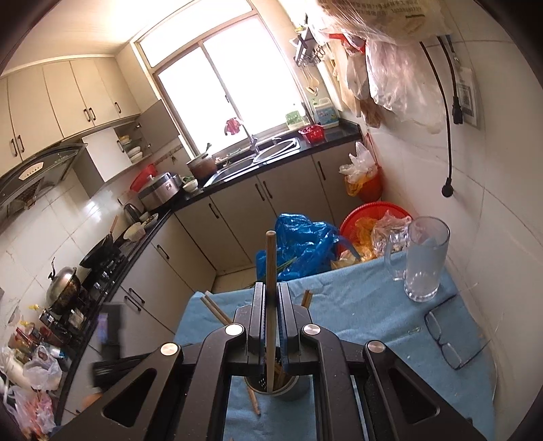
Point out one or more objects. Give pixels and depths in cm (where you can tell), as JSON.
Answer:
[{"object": "towel", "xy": [356, 305], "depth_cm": 38.5}, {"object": "upright chopstick", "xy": [270, 251]}, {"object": "red basin", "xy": [366, 217], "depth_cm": 79.0}, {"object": "glass mug", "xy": [424, 261]}, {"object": "blue plastic bag", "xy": [298, 247], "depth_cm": 72.3}, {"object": "holder", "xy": [277, 387]}]

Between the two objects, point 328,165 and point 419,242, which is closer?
point 419,242

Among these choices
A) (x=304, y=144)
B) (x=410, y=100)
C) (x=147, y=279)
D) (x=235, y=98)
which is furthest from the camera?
(x=235, y=98)

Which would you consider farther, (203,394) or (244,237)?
(244,237)

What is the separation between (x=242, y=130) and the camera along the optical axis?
169.6 centimetres

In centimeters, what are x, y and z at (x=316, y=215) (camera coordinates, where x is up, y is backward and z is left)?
(13.4, -141.4, -33.3)

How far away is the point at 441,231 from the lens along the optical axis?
0.252 m

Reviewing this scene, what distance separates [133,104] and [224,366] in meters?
2.233

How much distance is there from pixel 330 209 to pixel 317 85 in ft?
3.108

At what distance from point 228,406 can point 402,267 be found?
47.1 centimetres

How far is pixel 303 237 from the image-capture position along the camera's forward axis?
778 millimetres

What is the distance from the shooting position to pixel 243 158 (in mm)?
1676

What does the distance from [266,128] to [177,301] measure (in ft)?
5.111

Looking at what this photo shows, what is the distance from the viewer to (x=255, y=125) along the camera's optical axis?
1.659 metres

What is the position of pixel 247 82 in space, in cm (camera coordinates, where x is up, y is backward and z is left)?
(130.1, -143.4, 17.1)

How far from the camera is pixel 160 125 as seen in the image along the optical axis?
5.143 ft

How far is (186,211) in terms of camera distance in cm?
148.9

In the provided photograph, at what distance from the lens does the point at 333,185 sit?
1272 mm
